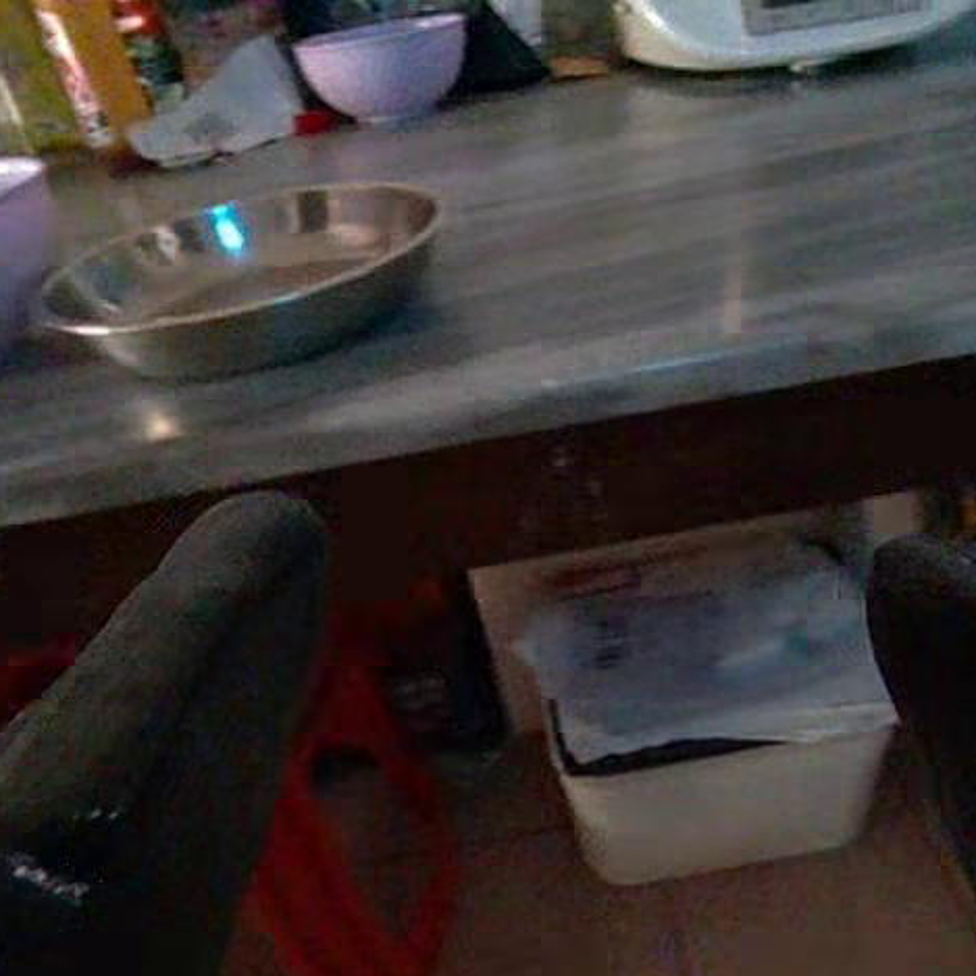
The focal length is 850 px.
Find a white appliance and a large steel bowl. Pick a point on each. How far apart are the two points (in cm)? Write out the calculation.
White appliance: at (710, 36), depth ≈ 57.6 cm
Large steel bowl: at (238, 286), depth ≈ 33.7 cm
Offset across the image ≈ 32.9 cm
Depth offset = 57.6 − 33.7 = 23.9 cm
Total distance = √(offset across the image² + depth offset²) = √(32.9² + 23.9²) = 40.7 cm
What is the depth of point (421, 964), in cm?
72.0
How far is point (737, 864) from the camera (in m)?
0.890
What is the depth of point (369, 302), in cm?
27.7
